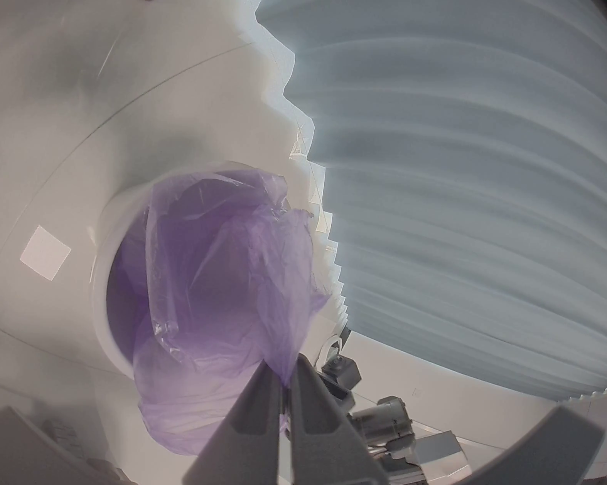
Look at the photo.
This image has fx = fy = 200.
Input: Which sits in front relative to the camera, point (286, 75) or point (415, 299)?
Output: point (286, 75)
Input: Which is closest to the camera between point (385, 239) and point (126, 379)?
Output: point (126, 379)
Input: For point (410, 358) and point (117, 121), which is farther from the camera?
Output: point (410, 358)
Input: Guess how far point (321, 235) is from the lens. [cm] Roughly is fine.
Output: 89cm
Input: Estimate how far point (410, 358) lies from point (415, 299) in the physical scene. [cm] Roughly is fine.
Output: 116cm
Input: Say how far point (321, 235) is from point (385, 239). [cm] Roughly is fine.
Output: 28cm
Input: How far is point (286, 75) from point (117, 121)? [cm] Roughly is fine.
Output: 42cm
